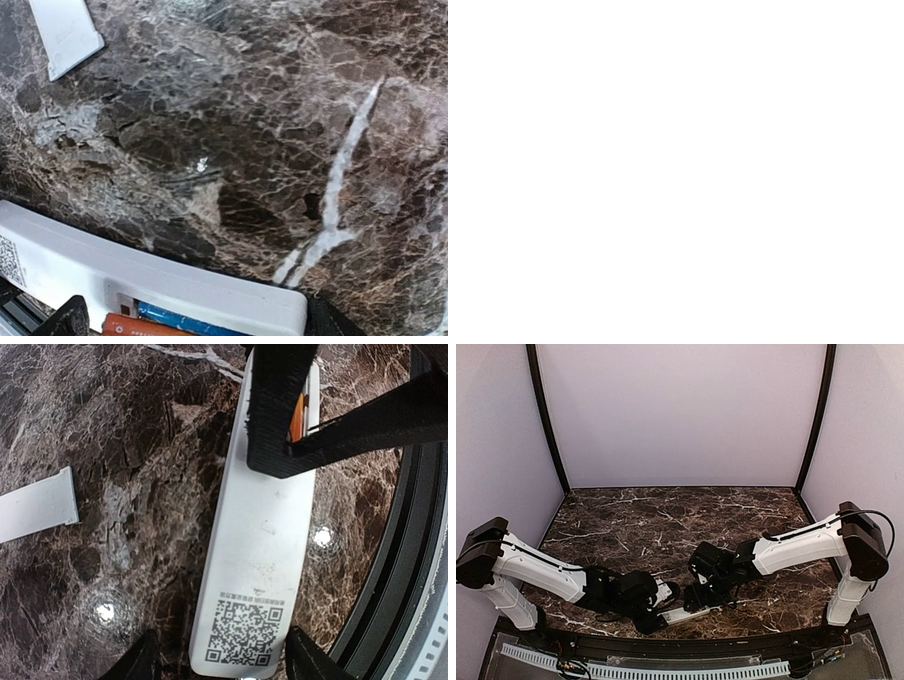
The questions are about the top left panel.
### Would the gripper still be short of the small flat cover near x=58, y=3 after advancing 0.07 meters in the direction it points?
nope

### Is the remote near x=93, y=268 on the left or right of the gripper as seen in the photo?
left

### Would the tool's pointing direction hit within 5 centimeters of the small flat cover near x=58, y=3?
nope

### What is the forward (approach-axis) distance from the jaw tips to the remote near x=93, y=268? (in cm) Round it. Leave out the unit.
1

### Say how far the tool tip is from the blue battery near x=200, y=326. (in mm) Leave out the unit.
6

